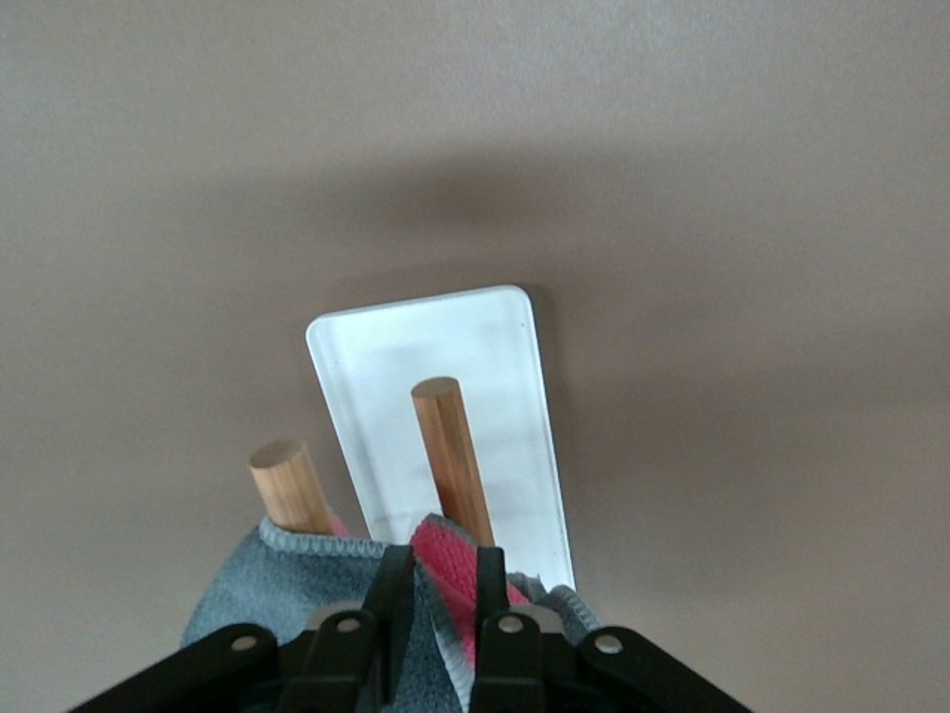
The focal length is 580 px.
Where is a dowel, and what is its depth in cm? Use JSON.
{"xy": [453, 461], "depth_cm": 17.9}
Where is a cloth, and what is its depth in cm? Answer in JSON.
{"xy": [275, 587], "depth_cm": 15.7}
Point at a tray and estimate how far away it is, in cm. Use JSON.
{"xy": [446, 334], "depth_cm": 26.9}
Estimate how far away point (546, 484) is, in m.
0.30
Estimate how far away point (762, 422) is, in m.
0.28
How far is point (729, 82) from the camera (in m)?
0.22
